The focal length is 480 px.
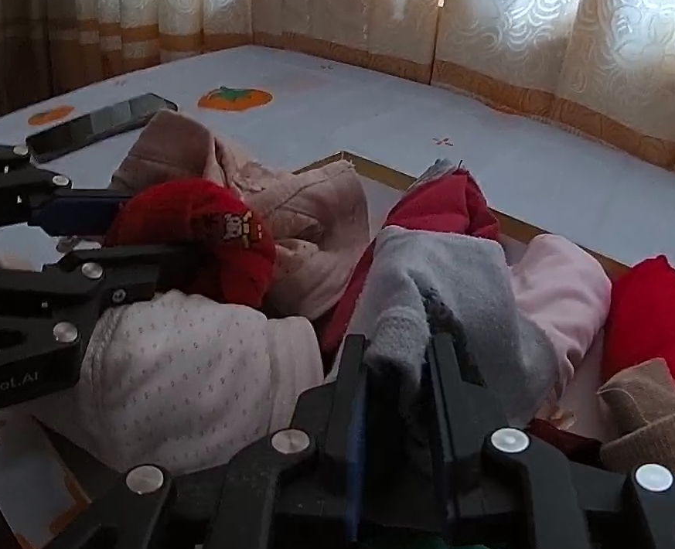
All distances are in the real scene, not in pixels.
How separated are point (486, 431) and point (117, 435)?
10.2 cm

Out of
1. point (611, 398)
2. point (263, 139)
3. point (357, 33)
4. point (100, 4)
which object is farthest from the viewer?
point (100, 4)

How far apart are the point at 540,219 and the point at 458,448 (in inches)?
10.41

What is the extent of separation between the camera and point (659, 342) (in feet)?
0.494

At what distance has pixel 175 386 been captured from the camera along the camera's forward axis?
0.406 ft

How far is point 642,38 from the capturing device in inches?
13.34

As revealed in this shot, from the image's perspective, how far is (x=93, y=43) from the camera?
86.9 cm

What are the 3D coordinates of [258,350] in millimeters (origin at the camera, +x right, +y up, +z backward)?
(-23, -22, -136)

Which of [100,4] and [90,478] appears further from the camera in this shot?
[100,4]

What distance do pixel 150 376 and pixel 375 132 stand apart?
0.325 m

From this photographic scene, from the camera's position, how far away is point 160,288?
0.145 meters

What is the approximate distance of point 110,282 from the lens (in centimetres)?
12.7

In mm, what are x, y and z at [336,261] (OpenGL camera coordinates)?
(0, 5, -195)

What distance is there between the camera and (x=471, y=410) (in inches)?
3.31

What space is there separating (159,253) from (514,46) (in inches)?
18.25

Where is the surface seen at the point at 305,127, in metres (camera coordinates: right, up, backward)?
(-0.030, 0.126, -0.398)

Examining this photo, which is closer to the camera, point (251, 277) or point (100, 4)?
point (251, 277)

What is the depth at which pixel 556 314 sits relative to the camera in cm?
17.5

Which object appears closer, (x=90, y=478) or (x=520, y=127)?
(x=90, y=478)

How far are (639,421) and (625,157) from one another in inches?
15.93

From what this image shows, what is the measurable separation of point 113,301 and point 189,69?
0.501 metres

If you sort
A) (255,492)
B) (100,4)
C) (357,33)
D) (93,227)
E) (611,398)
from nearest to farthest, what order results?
(255,492) → (611,398) → (93,227) → (357,33) → (100,4)

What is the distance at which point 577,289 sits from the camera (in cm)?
18.3
